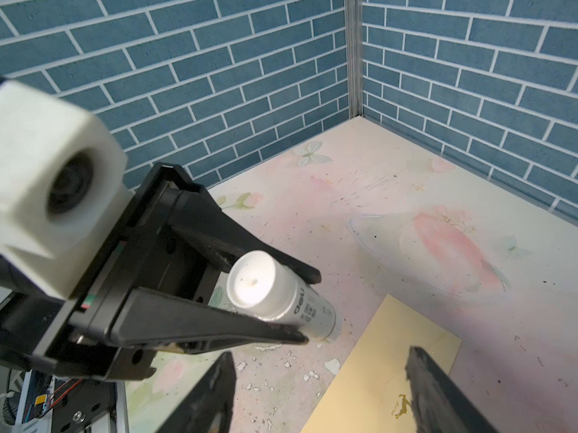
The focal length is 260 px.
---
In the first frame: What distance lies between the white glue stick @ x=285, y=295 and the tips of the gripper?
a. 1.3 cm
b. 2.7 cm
b
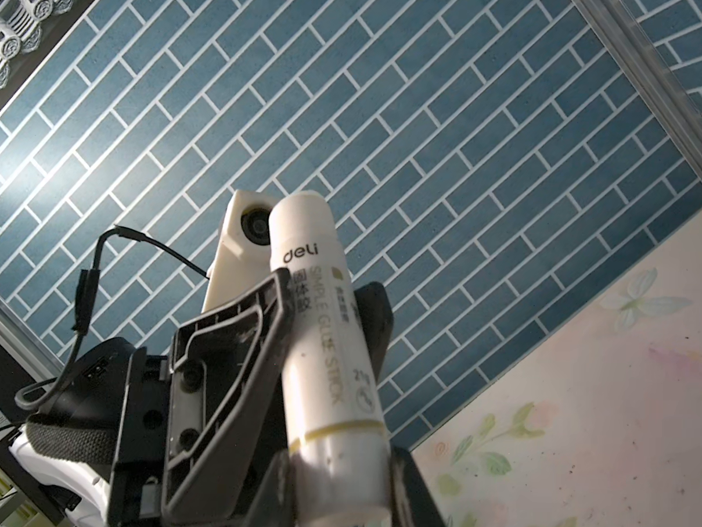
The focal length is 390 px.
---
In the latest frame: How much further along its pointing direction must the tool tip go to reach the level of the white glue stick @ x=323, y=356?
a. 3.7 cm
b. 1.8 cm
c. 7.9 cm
b
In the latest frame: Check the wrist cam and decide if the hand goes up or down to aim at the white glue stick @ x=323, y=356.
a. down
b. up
b
